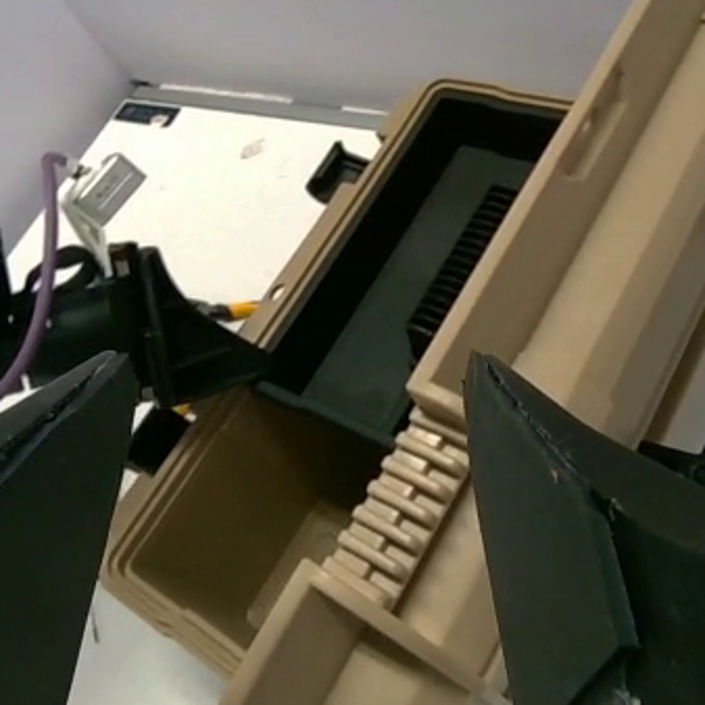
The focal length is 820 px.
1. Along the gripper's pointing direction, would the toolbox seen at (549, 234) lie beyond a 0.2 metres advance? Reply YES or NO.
NO
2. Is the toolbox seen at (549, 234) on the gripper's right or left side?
right
